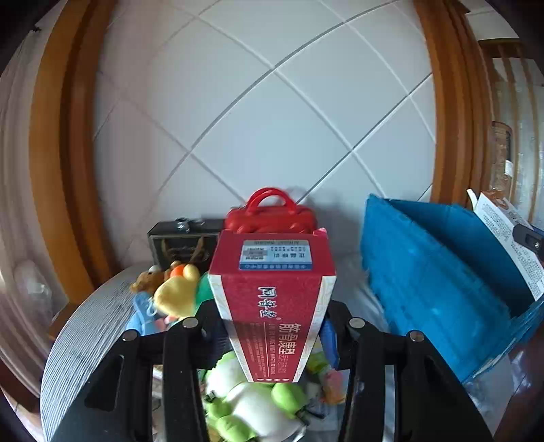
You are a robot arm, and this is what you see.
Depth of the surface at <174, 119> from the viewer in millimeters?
613
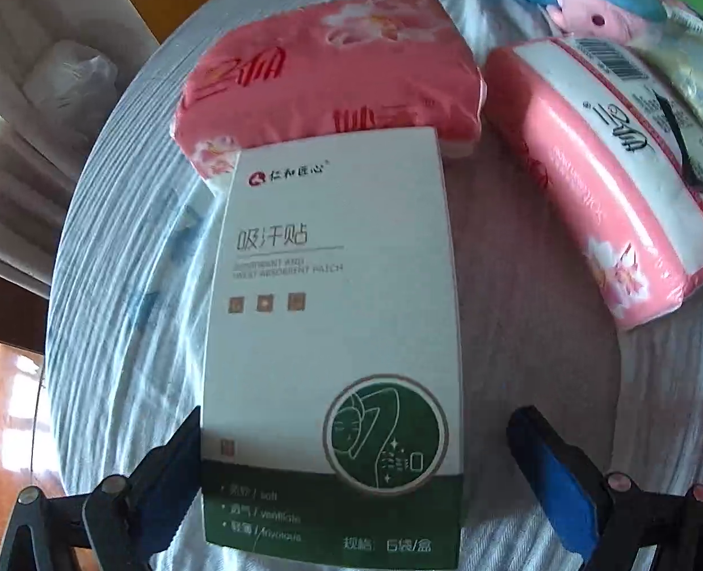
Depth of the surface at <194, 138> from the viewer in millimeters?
115
